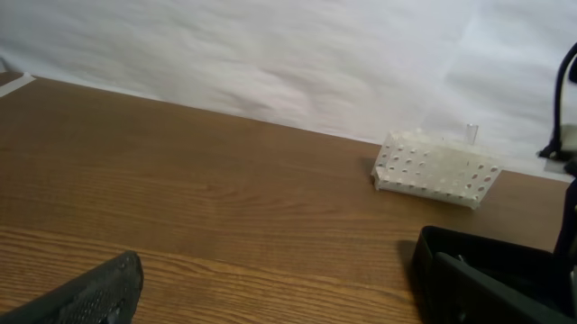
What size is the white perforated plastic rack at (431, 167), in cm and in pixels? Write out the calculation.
True size: about 18.5 cm
Opposite edges: (378, 157), (494, 180)
Apparent size = sqrt((494 - 378)^2 + (180 - 157)^2) = 118 px
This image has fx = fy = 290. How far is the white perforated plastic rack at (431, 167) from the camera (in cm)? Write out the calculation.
Distance from the camera = focal length * true size / apparent size = 290 * 18.5 / 118 = 45.5 cm
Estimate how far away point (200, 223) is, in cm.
34.5
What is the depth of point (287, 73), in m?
0.584
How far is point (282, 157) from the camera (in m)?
0.517
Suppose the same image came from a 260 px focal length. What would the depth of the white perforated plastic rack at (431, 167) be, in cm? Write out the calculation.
Distance from the camera = focal length * true size / apparent size = 260 * 18.5 / 118 = 40.8 cm
